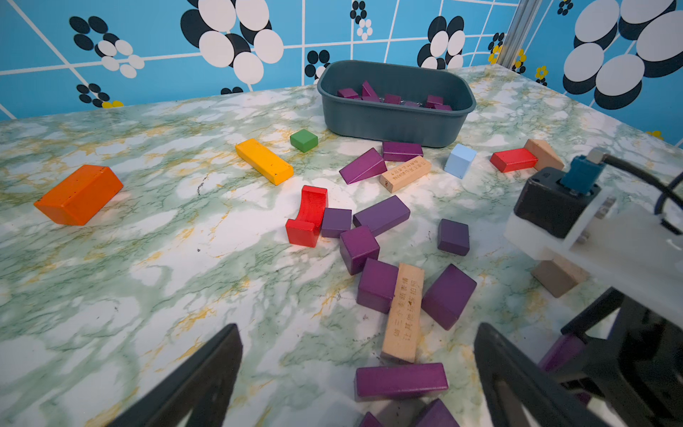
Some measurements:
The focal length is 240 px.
Operator: whats the distance gripper tips -> the tan block at column 402, row 335
Robot: 4.4 in
Operator: Along the tool's pointing axis, how far past the tip is the red block at column 518, row 159?
Robot: 11.2 in
Operator: Are the gripper and the purple bar at column 409, row 381 aligned to within 1 in?
Robot: No
